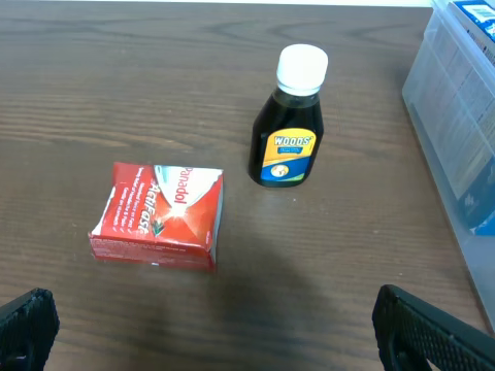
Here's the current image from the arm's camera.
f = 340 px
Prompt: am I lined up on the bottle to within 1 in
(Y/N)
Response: N

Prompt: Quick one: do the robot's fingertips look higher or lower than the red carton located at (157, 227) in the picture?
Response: The robot's fingertips are lower in the picture.

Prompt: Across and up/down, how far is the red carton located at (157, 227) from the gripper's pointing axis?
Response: You'd move 1.3 in to the left and 1.9 in down.

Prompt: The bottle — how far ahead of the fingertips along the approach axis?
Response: About 6.2 in.

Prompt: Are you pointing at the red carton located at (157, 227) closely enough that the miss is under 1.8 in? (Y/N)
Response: N

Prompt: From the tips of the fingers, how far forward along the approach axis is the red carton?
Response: 4.5 in more.

